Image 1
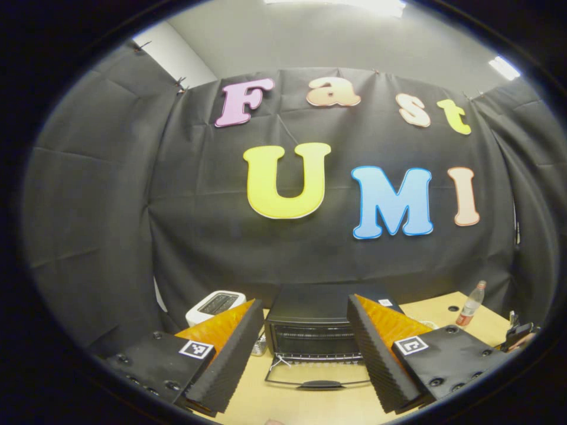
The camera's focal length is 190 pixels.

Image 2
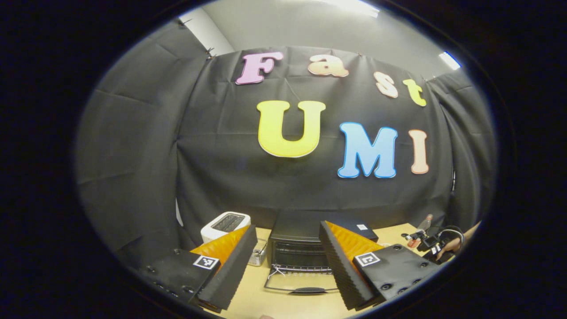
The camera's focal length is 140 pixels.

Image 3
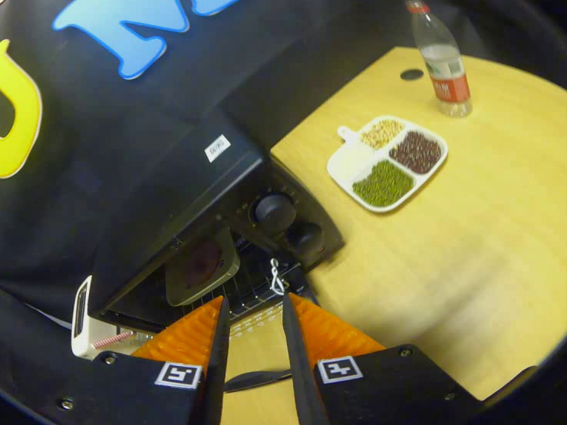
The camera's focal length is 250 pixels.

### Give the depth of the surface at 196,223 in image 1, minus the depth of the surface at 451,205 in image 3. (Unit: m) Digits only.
0.503

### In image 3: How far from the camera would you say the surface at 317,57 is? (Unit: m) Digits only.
0.444

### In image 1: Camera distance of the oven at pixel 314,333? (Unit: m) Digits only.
0.458

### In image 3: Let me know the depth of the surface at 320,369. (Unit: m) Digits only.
0.069

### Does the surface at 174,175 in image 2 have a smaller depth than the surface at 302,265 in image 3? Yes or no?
no

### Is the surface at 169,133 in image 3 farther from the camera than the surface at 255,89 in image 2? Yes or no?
no

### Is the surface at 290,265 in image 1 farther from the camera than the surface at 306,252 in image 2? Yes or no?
yes

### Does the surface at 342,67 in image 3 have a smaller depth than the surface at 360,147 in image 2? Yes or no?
yes

